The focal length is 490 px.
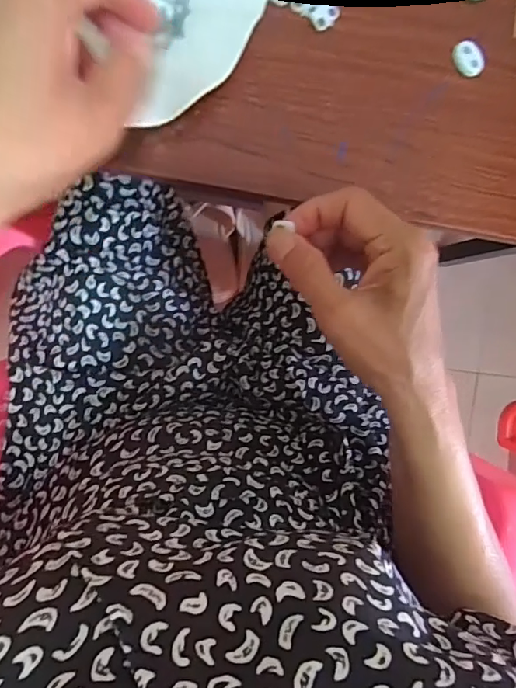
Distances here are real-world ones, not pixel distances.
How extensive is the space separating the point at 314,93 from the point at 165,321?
215 mm

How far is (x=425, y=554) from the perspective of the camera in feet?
1.045

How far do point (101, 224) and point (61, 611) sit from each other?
300 millimetres

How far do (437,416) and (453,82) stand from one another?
0.750ft

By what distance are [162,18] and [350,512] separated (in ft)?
1.128

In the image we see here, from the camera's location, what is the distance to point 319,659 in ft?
0.559

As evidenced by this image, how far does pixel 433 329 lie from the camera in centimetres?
26.0

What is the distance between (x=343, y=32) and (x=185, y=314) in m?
0.242

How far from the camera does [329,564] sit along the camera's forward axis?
21.1 centimetres

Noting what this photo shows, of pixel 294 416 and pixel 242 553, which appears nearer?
pixel 242 553

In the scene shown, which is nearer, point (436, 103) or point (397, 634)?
point (397, 634)

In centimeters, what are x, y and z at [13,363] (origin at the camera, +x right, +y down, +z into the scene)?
(-20.2, 1.6, 40.1)

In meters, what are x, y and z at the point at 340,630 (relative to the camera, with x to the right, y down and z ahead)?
(0.031, 0.107, 0.181)

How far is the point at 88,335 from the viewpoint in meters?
0.399

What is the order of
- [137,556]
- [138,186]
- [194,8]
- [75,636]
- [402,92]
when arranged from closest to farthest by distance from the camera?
[75,636]
[137,556]
[194,8]
[402,92]
[138,186]

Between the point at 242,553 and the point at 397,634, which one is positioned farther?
the point at 242,553

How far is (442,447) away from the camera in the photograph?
0.273 m

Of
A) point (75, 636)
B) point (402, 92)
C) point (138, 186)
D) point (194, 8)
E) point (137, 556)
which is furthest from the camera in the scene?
point (138, 186)

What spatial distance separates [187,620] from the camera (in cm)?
18.0

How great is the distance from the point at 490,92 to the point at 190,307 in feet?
0.917

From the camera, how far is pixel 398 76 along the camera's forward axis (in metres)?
0.324

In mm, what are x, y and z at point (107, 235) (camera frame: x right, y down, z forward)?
(-124, -90, 401)

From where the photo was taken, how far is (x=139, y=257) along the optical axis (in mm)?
421
